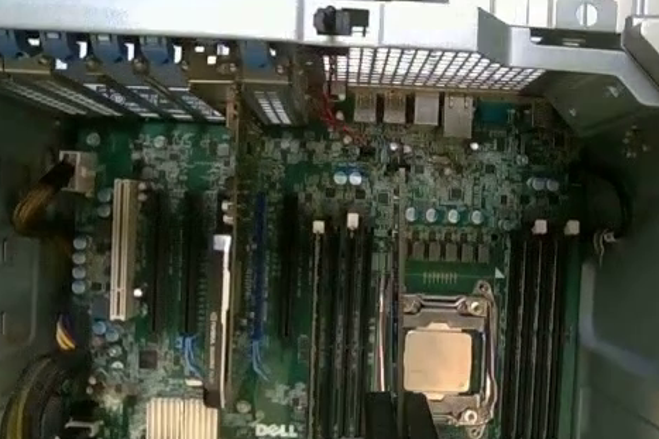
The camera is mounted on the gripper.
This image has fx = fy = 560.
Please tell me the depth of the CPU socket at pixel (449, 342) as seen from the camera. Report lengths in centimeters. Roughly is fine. Estimated at 35 centimeters.
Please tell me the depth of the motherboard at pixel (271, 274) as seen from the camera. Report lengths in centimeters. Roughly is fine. Estimated at 35 centimeters.
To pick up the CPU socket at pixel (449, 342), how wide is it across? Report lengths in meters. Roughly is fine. Probably around 0.06 meters.
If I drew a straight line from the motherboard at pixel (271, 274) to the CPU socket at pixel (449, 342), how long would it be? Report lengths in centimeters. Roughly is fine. My estimate is 12 centimeters.
